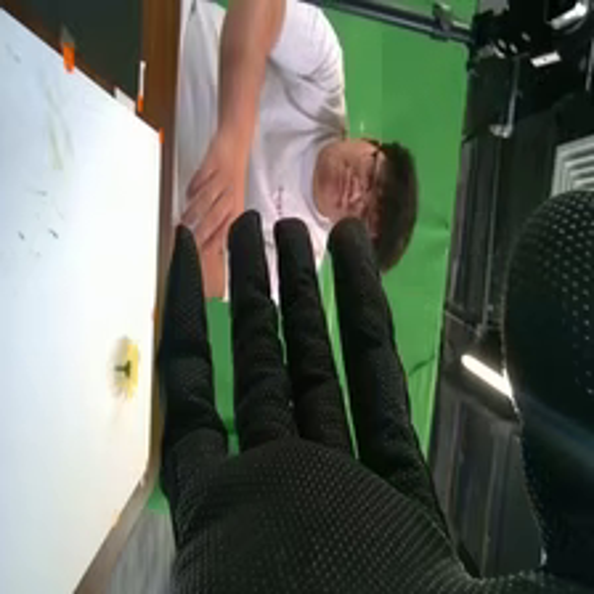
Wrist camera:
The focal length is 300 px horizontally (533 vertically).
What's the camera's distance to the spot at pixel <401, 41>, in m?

1.4

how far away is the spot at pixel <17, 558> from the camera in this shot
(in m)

0.2

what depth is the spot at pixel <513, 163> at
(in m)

2.6

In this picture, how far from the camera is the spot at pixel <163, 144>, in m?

0.5

